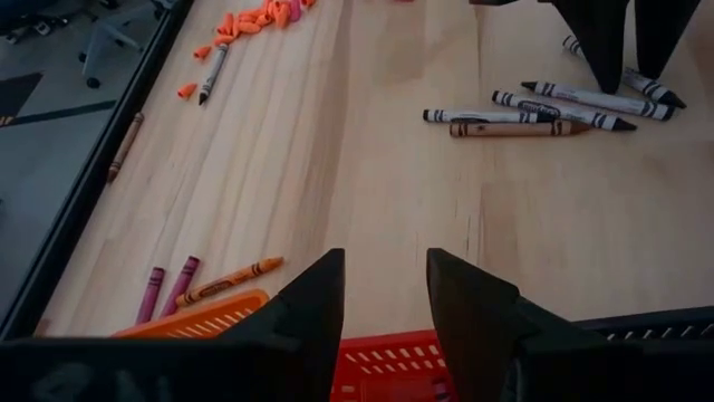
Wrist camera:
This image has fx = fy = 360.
The TCP, moving up or down in the tool frame to center on the red tray at x=389, y=363, needs to go 8.8 cm down.
In the gripper's forward direction, the gap from the tips to the red tray at x=389, y=363 measures 5.3 cm.
